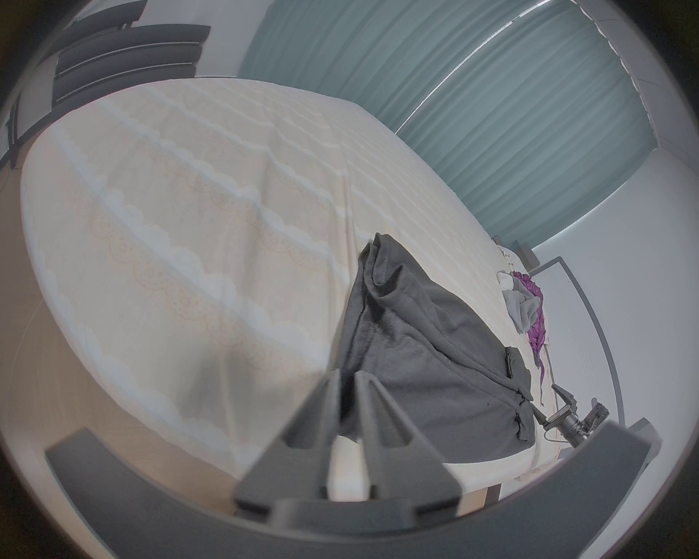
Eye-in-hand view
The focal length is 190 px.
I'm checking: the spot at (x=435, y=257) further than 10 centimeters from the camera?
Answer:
Yes.
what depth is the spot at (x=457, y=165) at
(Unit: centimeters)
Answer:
124.2 centimeters or so.
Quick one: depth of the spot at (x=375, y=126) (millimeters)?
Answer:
The depth is 732 millimeters.
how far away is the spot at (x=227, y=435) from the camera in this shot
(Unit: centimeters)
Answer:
Approximately 6.8 centimeters.
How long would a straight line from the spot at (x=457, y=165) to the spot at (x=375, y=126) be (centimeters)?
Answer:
The distance is about 92.4 centimeters.
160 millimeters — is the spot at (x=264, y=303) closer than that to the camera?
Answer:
Yes.
